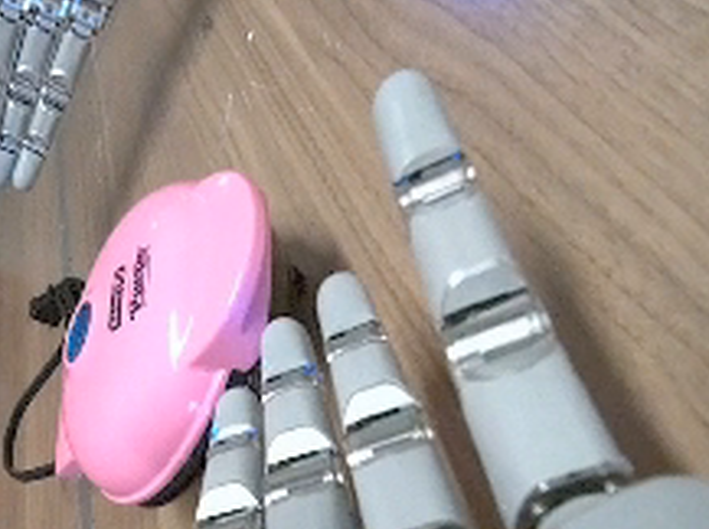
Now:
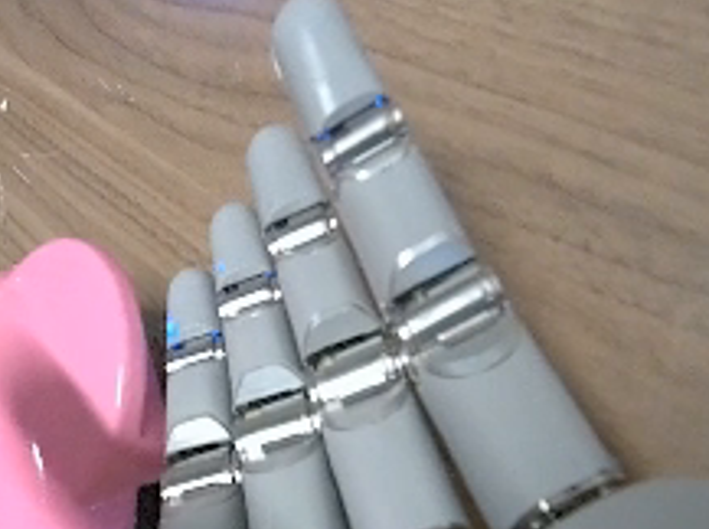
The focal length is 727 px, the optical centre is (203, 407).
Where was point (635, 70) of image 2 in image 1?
[693, 141]
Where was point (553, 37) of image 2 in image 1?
[648, 96]
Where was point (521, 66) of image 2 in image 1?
[618, 114]
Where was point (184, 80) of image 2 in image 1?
[384, 53]
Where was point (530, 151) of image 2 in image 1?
[600, 187]
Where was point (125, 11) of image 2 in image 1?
out of view
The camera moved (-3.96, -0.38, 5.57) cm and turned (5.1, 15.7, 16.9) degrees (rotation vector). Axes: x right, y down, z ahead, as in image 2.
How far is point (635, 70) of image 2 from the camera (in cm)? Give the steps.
In image 1: (693, 141)
Lens distortion: small, but non-square pixels can throw off triangulation
Estimated depth: about 14.4 cm
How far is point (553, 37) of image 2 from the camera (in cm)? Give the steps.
In image 1: (648, 96)
Lens distortion: small, but non-square pixels can throw off triangulation
Estimated depth: about 15.6 cm
